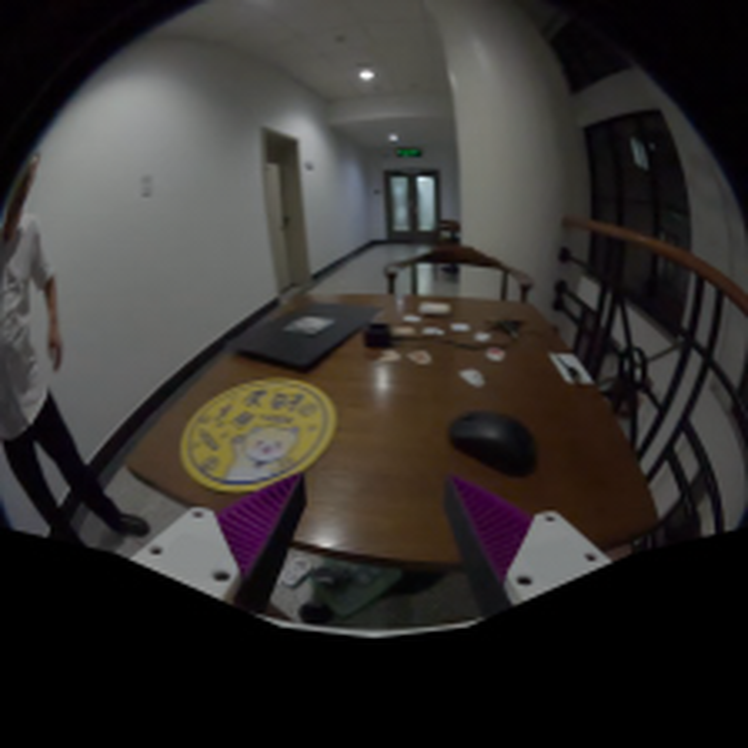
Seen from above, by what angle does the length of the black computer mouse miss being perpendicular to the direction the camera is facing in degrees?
approx. 41 deg
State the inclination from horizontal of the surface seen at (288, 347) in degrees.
approx. 3 deg
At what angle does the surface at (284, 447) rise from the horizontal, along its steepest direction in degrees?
approx. 0 deg
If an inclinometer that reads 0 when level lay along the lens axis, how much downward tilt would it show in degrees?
approx. 32 deg
